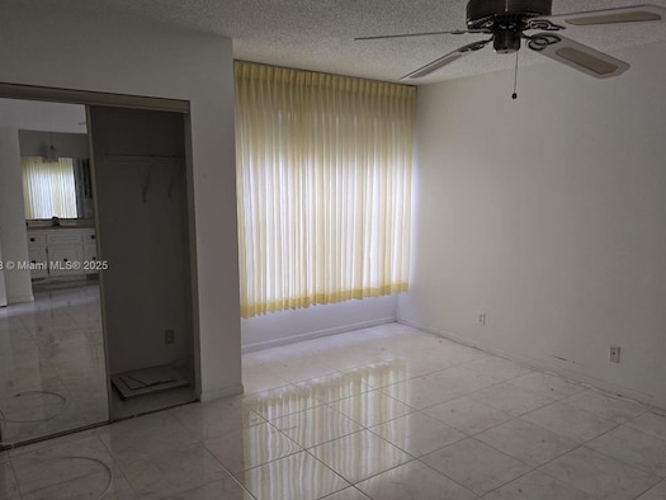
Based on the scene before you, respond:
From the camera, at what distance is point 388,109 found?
5.12 metres

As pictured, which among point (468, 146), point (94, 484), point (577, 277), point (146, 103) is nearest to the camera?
point (94, 484)

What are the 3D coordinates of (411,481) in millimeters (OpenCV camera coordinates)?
(407, 1198, 2691)

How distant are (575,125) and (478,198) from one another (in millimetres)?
1048

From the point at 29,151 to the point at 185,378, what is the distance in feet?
6.06

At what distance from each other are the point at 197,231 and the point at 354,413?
1.59m

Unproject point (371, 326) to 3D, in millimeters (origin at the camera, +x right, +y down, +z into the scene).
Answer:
(404, 813, 5572)

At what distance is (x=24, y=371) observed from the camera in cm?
315

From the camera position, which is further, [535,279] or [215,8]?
[535,279]

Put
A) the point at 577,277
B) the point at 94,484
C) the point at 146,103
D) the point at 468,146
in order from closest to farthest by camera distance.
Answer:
the point at 94,484, the point at 146,103, the point at 577,277, the point at 468,146

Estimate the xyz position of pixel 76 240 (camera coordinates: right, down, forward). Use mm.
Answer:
(-1536, -55, 3239)

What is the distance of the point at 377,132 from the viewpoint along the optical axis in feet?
16.7

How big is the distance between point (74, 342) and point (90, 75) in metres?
1.58

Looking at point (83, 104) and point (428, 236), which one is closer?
point (83, 104)

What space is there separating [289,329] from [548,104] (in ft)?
9.65

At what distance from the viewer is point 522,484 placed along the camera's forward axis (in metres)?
2.65

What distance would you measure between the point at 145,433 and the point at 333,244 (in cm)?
238

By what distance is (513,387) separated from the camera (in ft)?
12.8

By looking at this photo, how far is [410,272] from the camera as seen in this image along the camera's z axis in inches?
217

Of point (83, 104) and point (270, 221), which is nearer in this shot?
point (83, 104)

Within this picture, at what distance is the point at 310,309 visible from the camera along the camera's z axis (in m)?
5.12

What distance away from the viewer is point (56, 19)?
2.93 m

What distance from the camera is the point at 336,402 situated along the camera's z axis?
367 centimetres
